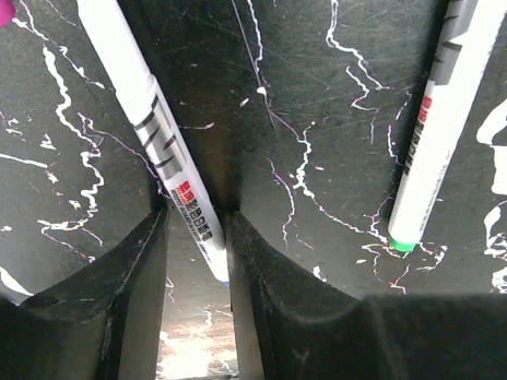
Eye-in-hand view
Question: In 3D, how far are the fingertips from the green cap at 403,247?
Answer: 7.2 centimetres

Question: How far does the camera sit from the white pen at 141,99?
Answer: 10.0 centimetres

Question: Left/right offset of the white pen at 141,99 with respect to the end effector?
Answer: left 1.2 centimetres

